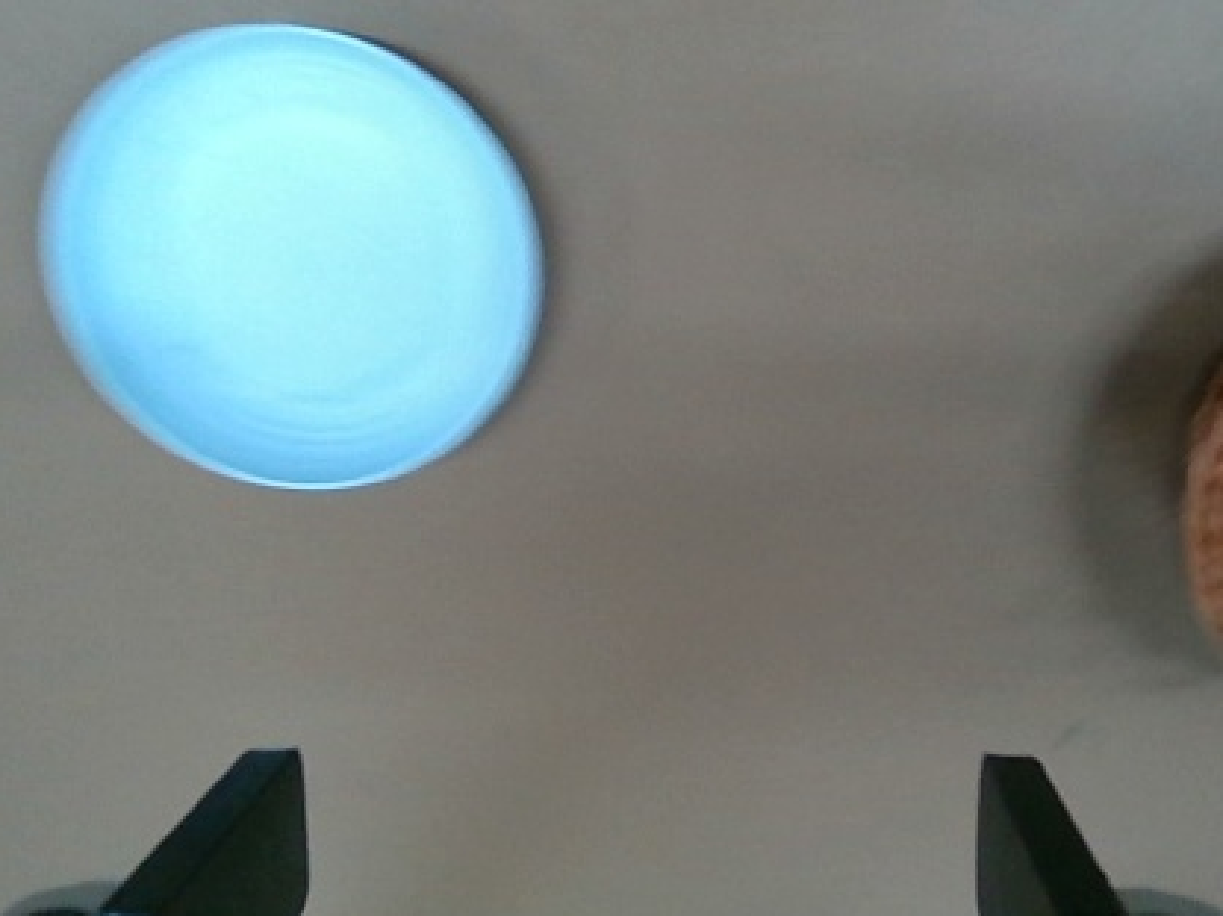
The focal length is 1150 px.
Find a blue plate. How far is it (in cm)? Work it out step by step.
Location: (296, 237)
Endpoints: (42, 256), (540, 256)
Size in pixels = 540 - 42 = 498 px
Actual size ~ 20.5 cm
Depth = focal length * actual size / size in pixels = 1150 * 20.5 / 498 = 47.3 cm
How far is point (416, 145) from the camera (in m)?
0.482
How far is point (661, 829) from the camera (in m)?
0.608
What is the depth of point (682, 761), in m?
0.596
